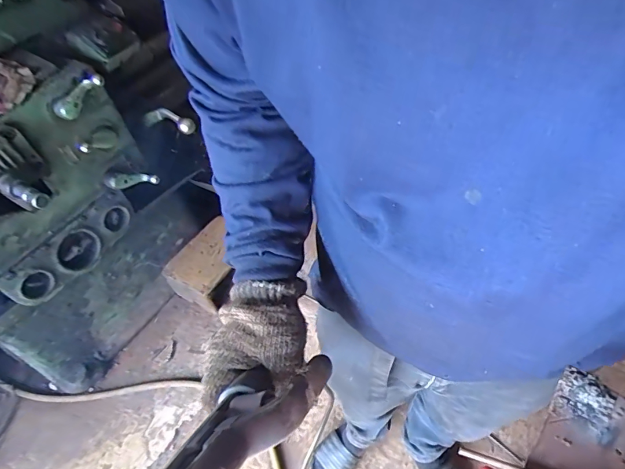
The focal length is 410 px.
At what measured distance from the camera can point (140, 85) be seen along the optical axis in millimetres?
1124

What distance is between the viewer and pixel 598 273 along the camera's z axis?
19.7 centimetres

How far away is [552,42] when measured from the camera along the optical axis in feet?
0.527

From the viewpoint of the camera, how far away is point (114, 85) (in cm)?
103.4

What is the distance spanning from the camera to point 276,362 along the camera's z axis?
1.091 ft

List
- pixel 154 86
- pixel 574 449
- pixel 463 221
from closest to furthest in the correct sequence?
pixel 463 221 < pixel 574 449 < pixel 154 86

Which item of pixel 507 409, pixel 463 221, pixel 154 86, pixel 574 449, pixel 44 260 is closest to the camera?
pixel 463 221

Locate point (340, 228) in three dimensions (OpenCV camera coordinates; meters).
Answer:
(0.023, -0.003, 0.318)

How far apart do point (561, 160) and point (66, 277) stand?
3.619ft

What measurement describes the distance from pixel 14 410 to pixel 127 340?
1.139 feet

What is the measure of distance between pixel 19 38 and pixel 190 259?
0.667 meters

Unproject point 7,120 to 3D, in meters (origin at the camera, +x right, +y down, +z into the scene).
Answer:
(-0.572, -0.210, 0.842)

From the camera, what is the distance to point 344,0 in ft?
0.617

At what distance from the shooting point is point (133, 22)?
3.469ft

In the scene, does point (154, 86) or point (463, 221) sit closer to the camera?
point (463, 221)

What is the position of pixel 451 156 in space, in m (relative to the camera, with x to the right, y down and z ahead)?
(0.073, -0.040, 0.215)

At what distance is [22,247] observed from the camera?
0.940 meters

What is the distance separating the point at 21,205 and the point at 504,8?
0.961m

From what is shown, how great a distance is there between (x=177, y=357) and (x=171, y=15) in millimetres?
1155

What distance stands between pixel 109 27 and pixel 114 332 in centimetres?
84.6

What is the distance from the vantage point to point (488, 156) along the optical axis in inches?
8.06

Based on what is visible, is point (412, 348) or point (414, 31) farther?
point (412, 348)

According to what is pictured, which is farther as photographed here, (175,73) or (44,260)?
(175,73)
